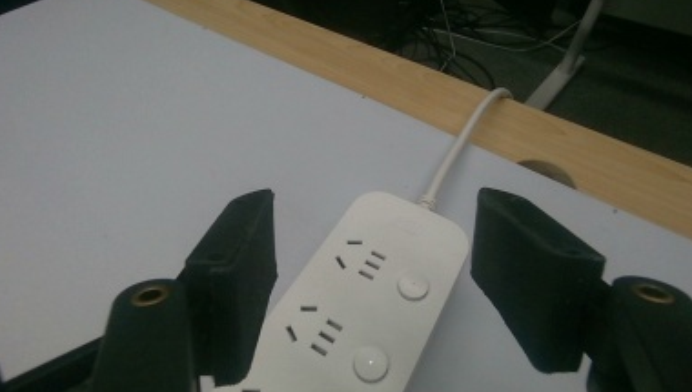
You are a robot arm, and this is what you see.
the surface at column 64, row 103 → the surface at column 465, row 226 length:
33.7 cm.
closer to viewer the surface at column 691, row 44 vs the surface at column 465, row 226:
The surface at column 465, row 226.
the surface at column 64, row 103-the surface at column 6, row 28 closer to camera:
The surface at column 64, row 103.
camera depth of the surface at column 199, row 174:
27.7 cm.
